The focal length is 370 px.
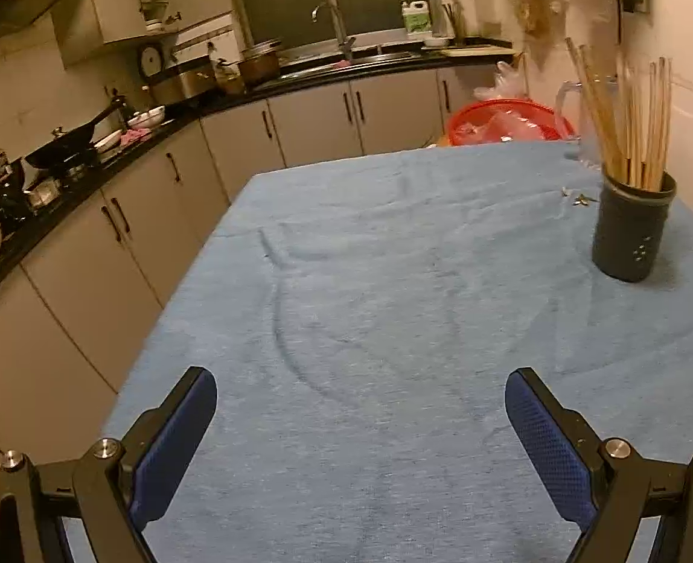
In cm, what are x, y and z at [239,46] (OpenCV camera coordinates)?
(-63.0, -134.5, 175.7)

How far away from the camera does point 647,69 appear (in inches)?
17.86

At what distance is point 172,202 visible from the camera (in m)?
1.337

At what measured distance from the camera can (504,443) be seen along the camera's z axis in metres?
0.210

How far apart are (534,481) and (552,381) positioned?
82mm

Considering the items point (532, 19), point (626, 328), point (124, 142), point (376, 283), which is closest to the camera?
point (626, 328)

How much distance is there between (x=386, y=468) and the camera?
0.709 feet

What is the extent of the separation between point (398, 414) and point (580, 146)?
528 mm

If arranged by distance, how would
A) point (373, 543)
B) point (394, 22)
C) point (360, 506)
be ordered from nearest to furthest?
1. point (373, 543)
2. point (360, 506)
3. point (394, 22)

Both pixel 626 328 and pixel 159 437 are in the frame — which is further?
pixel 626 328

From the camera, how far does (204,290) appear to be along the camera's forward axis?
1.349 feet

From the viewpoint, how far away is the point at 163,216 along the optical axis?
1.278 meters

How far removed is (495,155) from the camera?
1.854 ft

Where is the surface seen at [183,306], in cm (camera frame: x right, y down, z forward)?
(-18.6, 3.0, 39.5)

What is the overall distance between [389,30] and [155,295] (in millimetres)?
1809

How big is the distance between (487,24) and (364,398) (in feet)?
5.943

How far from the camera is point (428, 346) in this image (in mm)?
292

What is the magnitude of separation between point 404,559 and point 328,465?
8.2cm

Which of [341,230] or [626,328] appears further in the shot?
[341,230]

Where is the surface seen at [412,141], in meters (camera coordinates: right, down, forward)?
(0.288, -0.614, 1.527)

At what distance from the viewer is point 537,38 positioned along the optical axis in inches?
34.30

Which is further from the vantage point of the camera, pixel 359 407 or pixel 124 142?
pixel 124 142

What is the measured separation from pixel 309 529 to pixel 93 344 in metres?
0.994
